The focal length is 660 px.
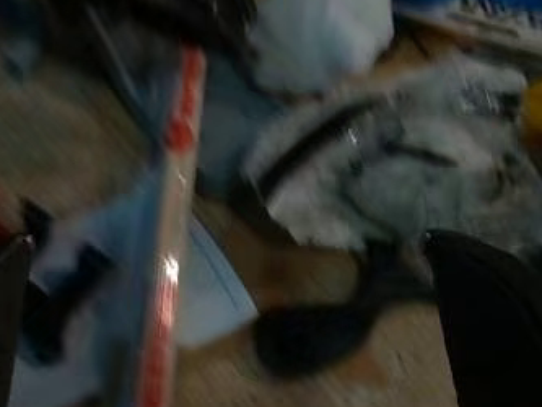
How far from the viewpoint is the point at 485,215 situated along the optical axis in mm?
206

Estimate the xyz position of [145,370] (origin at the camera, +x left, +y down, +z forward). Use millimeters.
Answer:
(33, 43, 173)

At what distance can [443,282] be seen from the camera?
108 mm

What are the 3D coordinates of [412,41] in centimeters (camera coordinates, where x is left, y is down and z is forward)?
(-5.6, -6.6, 27.5)

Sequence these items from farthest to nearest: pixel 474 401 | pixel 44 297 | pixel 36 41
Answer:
pixel 36 41
pixel 44 297
pixel 474 401

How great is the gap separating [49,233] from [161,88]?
61 millimetres

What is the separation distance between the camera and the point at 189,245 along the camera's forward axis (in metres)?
0.210

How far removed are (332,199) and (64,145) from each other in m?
0.093

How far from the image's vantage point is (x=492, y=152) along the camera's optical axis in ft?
0.676

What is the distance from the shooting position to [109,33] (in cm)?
22.7

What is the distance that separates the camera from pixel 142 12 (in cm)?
20.7

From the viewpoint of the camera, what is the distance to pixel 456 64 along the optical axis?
0.253 m

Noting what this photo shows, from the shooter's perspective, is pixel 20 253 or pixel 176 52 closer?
pixel 20 253

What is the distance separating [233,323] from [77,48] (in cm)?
12.3

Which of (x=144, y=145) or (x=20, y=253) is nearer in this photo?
(x=20, y=253)

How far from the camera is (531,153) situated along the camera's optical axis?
24.4 cm

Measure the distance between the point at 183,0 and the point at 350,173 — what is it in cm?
7.6

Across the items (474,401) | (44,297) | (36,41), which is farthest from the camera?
(36,41)

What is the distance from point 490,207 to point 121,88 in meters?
0.128

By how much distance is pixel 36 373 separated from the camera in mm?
179

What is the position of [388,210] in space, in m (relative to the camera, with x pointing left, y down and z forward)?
(-0.033, 0.002, 0.200)

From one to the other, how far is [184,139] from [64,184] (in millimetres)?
45
